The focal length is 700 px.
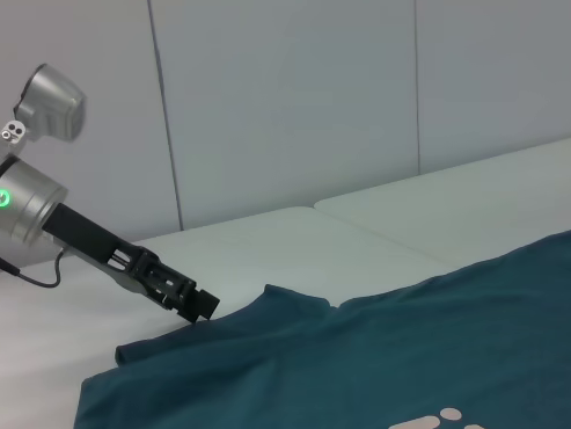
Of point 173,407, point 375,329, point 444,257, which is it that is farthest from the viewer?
point 444,257

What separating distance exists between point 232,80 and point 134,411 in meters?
0.529

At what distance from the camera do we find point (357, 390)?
1.615 ft

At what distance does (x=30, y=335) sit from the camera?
2.125ft

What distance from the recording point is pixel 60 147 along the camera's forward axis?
0.851 metres

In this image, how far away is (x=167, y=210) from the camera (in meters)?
0.922

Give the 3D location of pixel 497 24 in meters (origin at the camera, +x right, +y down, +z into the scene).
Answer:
(0.326, -0.292, 1.078)

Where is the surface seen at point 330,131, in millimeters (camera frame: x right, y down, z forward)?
(65, -119, 1000)

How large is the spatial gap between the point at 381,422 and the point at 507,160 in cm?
73.8

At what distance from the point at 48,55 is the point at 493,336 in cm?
58.7

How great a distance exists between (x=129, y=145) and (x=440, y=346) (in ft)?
1.645

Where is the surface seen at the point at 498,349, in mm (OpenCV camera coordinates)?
(161, 102, 529)

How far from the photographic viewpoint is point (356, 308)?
62.2 cm

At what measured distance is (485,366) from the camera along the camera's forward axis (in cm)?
50.7

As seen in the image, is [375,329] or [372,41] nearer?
[375,329]

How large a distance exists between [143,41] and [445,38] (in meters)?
0.453

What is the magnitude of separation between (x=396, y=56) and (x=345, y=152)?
158 millimetres

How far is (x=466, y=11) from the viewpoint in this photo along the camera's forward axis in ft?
3.435

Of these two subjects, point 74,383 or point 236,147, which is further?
point 236,147

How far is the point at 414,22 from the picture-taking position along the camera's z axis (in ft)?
3.329

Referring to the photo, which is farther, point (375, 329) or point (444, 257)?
point (444, 257)

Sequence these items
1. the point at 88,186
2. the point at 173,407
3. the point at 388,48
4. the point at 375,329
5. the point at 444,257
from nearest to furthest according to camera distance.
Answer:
the point at 173,407, the point at 375,329, the point at 444,257, the point at 88,186, the point at 388,48

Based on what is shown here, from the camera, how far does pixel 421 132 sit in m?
1.069
